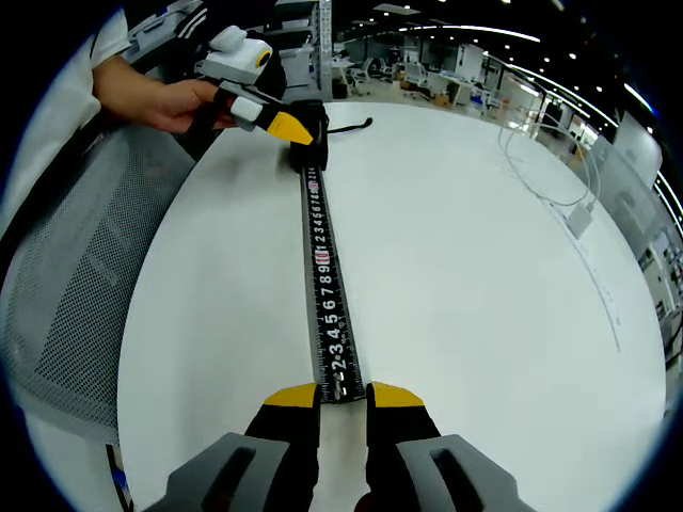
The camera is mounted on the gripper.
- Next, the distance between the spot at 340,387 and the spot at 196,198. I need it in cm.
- about 27.7 cm
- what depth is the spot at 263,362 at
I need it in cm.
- about 13.5 cm
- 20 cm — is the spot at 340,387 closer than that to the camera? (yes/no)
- yes
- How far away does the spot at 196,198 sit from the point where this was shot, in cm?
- about 23.6 cm
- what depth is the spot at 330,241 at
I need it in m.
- about 0.179 m
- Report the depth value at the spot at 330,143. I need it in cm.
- about 30.8 cm
